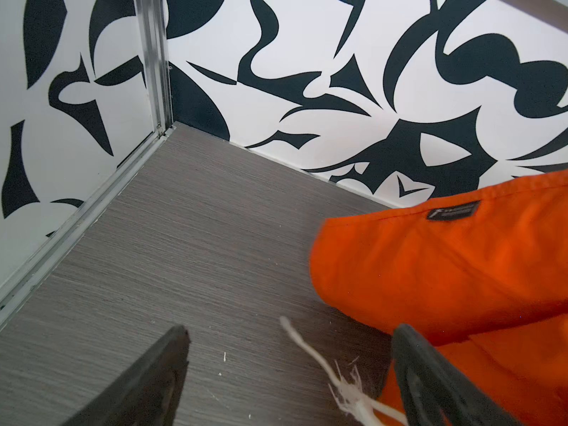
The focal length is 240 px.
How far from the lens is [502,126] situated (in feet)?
1.448

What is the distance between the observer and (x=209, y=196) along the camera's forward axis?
0.448 m

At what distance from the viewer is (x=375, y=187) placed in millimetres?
592

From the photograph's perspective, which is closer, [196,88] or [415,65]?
[415,65]

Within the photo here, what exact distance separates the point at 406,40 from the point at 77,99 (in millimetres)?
514

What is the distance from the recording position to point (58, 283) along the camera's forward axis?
310 mm

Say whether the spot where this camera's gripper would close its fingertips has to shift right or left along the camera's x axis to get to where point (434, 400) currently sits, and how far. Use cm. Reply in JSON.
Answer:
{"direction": "right", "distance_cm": 4.4}

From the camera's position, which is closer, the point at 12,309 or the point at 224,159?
the point at 12,309

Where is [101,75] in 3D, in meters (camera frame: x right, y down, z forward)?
(-0.287, -0.203, 0.370)

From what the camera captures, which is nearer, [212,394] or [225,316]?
[212,394]

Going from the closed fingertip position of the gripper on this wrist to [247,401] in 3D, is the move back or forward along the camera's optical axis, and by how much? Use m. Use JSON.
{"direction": "forward", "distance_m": 0.201}

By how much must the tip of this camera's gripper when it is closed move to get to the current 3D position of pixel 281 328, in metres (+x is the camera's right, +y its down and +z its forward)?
(-0.004, 0.110, 0.258)

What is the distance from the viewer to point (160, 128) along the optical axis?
1.780 ft

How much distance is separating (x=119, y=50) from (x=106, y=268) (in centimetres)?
32.7

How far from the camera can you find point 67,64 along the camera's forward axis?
31.4cm

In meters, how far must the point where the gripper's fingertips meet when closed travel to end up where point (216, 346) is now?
0.267

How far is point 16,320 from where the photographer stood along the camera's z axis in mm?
281

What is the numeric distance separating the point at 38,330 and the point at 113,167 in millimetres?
288

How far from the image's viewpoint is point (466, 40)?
36.2cm

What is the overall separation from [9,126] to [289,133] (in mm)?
426

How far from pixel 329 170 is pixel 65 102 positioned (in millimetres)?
491

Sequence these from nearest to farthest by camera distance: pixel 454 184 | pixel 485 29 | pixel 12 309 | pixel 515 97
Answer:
pixel 12 309, pixel 485 29, pixel 515 97, pixel 454 184

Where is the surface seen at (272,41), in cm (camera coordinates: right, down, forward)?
(-2.0, -28.5, 41.3)

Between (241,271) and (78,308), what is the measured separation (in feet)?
0.676

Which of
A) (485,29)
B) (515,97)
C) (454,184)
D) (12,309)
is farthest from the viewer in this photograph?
(454,184)

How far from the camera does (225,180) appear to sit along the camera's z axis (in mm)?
481

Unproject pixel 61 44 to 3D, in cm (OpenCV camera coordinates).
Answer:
(-28.2, -19.9, 29.8)
